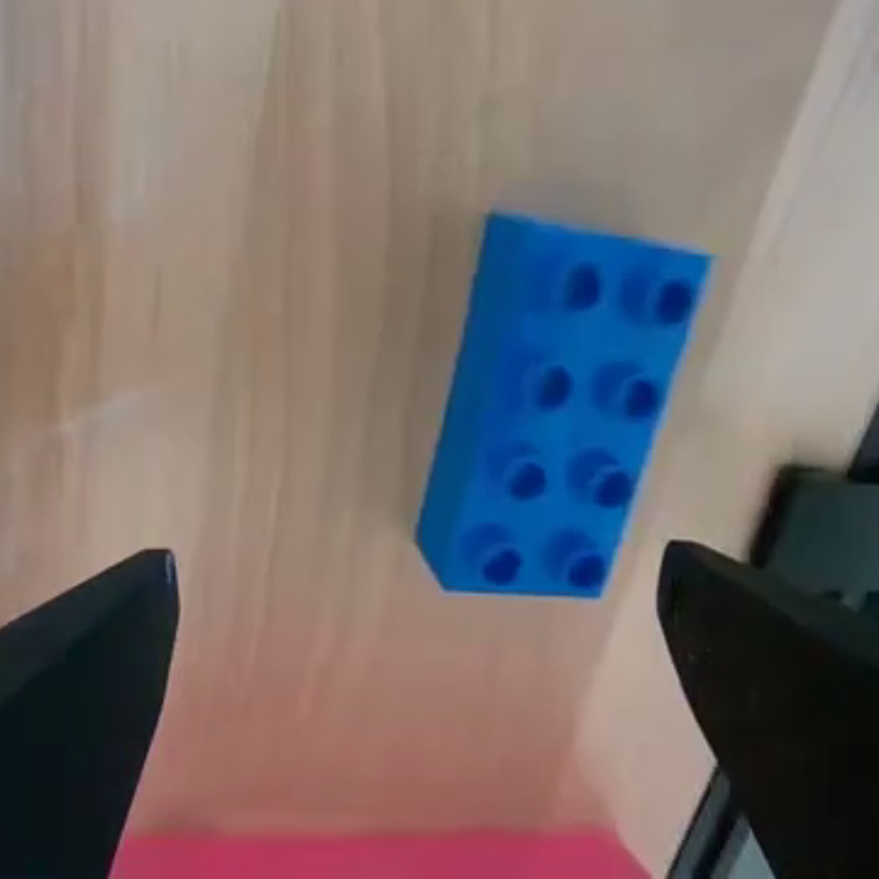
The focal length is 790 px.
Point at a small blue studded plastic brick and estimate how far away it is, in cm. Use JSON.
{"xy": [587, 296], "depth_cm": 12.2}
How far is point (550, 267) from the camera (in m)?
0.119
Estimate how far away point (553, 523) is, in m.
0.137
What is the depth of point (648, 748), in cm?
19.2
